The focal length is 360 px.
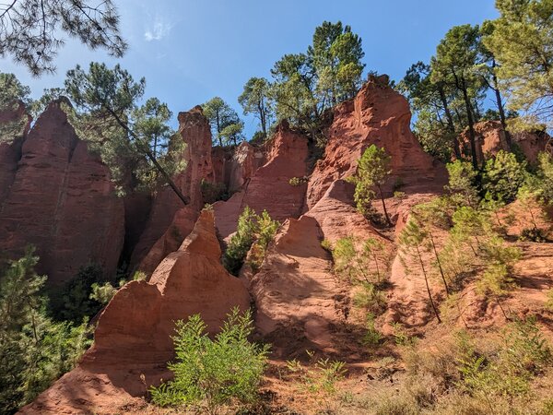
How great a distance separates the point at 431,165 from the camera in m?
20.8

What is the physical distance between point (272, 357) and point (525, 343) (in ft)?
20.0

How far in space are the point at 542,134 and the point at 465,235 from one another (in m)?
27.4

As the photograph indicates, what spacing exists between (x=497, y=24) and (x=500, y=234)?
9152 mm

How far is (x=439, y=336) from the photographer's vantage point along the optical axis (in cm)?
964

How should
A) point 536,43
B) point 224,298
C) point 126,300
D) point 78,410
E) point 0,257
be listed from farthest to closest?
point 0,257
point 536,43
point 224,298
point 126,300
point 78,410

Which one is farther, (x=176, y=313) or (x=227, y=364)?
(x=176, y=313)

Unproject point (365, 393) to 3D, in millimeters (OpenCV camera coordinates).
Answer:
(1757, 3713, 7286)

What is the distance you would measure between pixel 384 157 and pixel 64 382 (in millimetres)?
15978

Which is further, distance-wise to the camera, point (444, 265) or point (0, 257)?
point (0, 257)

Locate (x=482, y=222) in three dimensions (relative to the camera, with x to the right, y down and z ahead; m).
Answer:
(6.54, 0.48, 11.95)

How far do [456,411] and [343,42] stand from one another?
101ft

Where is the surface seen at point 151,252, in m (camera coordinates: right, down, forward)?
(-6.66, 2.37, 18.43)

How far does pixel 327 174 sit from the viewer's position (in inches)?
881

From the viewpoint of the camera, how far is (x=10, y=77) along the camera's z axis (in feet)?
68.0

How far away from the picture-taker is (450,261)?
11527 mm

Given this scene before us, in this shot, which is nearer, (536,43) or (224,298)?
(224,298)

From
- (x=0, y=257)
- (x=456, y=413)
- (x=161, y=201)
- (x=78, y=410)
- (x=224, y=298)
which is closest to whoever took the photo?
(x=456, y=413)

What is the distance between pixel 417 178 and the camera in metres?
20.1

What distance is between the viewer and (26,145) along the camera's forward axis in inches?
970

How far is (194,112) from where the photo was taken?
1222 inches

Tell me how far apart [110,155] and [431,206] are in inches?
745

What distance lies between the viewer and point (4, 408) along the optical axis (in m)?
7.81
